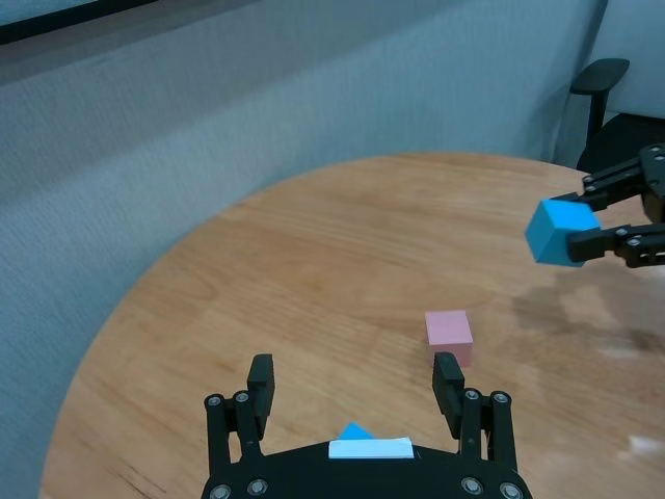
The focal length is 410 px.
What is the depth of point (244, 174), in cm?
53.3
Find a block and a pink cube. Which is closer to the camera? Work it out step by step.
Block: pixel (557, 218), depth ≈ 24.7 cm
Pink cube: pixel (449, 332), depth ≈ 29.5 cm
Depths: 24.7 < 29.5
Answer: block
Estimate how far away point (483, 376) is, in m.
0.30
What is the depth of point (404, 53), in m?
0.65
